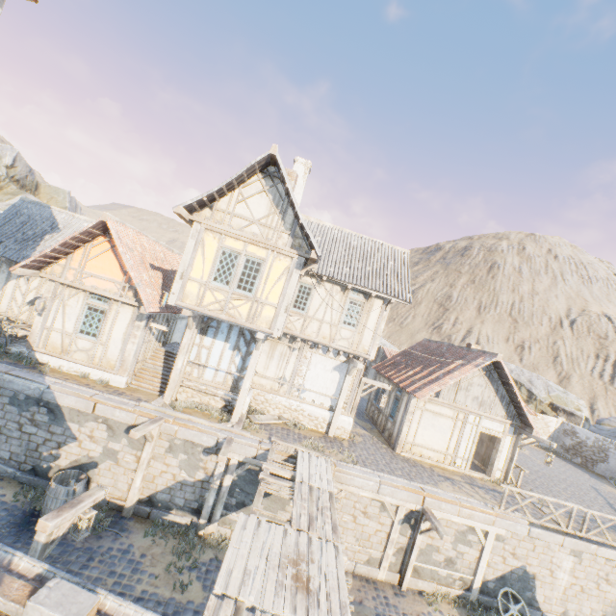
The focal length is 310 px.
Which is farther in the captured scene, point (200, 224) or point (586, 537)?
point (586, 537)

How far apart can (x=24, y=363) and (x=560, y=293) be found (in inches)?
3485

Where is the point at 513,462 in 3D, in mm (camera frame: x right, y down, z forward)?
(10180, 7653, 15258)

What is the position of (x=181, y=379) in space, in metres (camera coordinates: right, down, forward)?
(-5.15, 2.92, 12.52)

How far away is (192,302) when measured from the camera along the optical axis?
10859 millimetres

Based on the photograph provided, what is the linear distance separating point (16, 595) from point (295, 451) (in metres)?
7.96

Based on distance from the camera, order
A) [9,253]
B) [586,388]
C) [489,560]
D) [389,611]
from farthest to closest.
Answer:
[586,388]
[9,253]
[489,560]
[389,611]

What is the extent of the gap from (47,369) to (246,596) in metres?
11.3

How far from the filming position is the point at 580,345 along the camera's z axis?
178ft

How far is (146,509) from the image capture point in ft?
34.7

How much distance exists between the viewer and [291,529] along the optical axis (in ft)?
22.9

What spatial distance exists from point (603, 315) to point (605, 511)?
64076 mm

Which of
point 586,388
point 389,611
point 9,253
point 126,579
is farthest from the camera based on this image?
point 586,388

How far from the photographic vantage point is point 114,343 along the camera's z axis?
41.0ft

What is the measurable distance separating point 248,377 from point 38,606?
27.0 feet

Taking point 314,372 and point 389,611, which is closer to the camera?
point 389,611

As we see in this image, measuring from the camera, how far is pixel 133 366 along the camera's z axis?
12.8 m

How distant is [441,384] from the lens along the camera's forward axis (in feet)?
47.2

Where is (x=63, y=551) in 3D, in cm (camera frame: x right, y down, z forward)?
(-682, 677, 858)

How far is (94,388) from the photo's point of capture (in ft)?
38.0

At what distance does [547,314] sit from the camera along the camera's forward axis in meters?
62.2

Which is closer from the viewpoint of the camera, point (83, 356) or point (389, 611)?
point (389, 611)

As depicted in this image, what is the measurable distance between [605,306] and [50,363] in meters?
92.1
